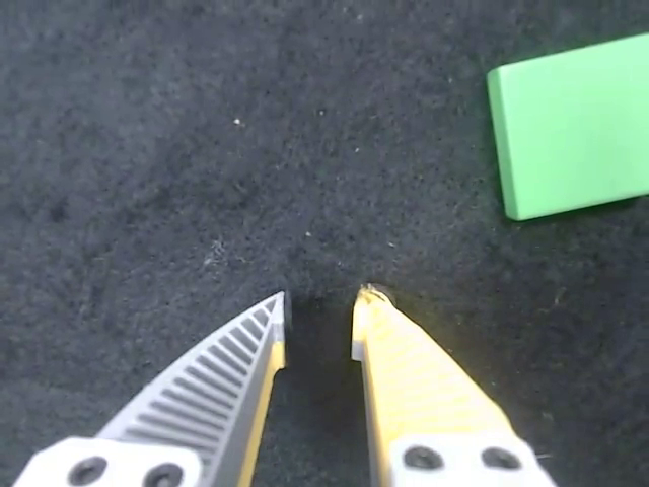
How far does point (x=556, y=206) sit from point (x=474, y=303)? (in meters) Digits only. 0.032
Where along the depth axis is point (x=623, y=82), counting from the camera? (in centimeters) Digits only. 10.0
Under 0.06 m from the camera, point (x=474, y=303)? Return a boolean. False
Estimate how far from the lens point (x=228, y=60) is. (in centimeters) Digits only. 11.0
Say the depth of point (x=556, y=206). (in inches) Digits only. 4.2
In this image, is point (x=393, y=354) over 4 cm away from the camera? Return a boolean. True
